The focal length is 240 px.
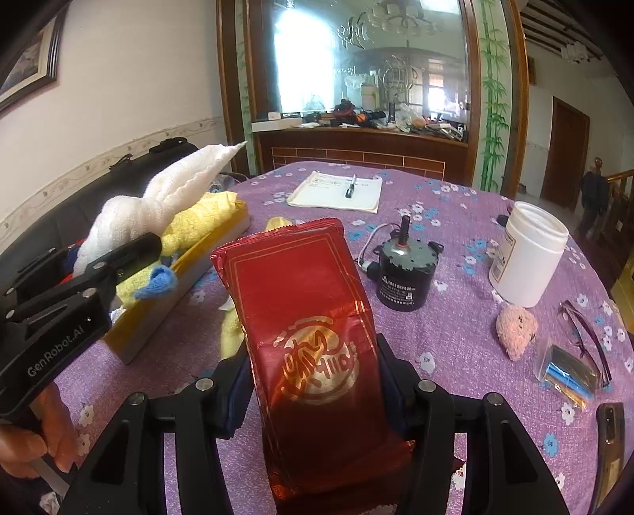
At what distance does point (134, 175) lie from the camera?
3.126 feet

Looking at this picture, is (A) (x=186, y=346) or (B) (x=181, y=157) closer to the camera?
(A) (x=186, y=346)

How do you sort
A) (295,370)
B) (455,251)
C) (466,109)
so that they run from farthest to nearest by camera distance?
(466,109)
(455,251)
(295,370)

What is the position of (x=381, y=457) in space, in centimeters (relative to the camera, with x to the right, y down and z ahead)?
(2.9, 7.7, 7.8)

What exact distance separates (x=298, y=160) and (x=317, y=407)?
54.32 inches

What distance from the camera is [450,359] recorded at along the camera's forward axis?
182 millimetres

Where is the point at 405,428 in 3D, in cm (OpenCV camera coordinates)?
(3.0, 5.0, 6.3)

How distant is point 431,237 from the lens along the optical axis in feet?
1.125

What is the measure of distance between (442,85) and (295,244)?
4.379 ft

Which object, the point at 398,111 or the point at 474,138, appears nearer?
the point at 474,138

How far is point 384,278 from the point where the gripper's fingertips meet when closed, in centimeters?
12.5

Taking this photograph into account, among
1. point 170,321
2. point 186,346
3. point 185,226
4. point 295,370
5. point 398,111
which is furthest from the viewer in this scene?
point 398,111

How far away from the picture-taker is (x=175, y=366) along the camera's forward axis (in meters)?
0.189

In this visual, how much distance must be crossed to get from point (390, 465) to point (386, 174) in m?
0.614

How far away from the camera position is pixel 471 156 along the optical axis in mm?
861

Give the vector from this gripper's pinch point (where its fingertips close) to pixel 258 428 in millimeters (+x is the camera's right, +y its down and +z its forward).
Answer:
(-41, 76, 19)

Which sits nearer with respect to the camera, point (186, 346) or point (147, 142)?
point (186, 346)

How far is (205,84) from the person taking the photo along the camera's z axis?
1.255 m

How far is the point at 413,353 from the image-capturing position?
191 millimetres

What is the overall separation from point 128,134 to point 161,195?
1511 millimetres

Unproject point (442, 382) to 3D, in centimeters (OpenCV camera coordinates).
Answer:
(10.6, 8.9, 16.5)

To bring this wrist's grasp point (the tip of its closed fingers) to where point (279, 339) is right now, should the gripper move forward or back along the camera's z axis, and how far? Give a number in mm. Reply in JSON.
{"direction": "back", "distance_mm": 30}

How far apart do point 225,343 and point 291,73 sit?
1666 mm

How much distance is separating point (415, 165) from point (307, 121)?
71.3 cm

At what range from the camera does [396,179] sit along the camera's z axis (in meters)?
0.540

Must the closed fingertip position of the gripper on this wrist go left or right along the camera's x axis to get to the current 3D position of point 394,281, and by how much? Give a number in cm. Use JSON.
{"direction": "right", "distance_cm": 7.5}

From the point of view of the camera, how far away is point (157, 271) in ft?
0.708
